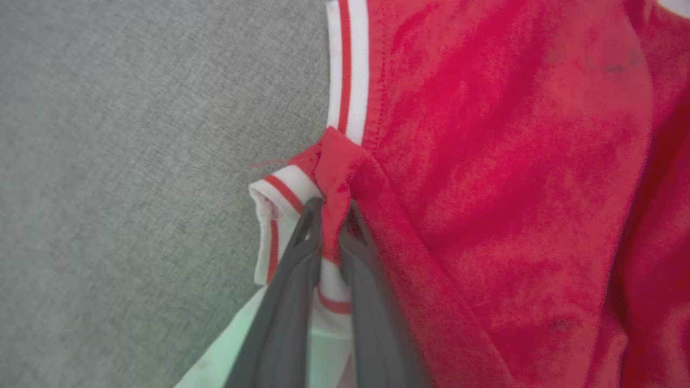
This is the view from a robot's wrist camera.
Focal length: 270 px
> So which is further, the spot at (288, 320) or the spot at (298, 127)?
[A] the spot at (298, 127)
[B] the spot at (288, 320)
[A]
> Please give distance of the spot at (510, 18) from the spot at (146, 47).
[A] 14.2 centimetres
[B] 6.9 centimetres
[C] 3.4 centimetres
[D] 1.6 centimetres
[A]
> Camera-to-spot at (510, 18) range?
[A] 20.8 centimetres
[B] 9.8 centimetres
[B]
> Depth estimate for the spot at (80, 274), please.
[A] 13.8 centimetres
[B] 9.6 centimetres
[B]
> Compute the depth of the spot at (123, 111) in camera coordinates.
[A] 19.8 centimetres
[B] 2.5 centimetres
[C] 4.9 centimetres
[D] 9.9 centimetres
[D]
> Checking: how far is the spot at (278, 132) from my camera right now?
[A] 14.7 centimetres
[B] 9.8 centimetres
[B]
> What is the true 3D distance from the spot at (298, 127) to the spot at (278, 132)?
0.8 centimetres
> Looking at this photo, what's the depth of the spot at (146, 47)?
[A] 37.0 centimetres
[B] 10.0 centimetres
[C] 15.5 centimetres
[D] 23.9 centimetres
[B]
